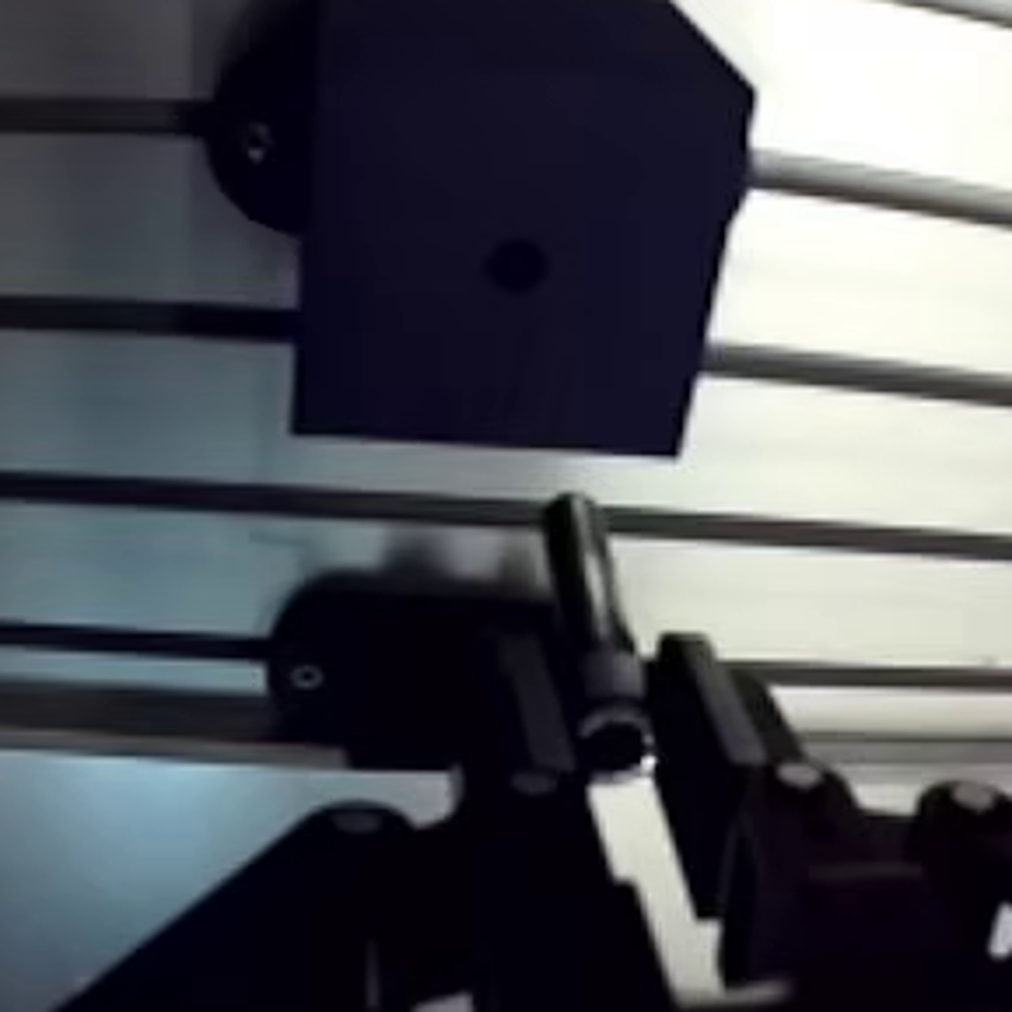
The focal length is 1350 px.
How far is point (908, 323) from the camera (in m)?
0.311
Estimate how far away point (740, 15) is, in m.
0.266
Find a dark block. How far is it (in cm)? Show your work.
Pixel: (527, 106)
Edges: (308, 200), (727, 226)
Size in pixels = sqrt((727 - 308)^2 + (226 - 200)^2) = 420 px
Physical size ≈ 7.2 cm
Distance = focal length * physical size / size in pixels = 1350 * 7.2 / 420 = 23.1 cm
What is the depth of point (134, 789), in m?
0.386
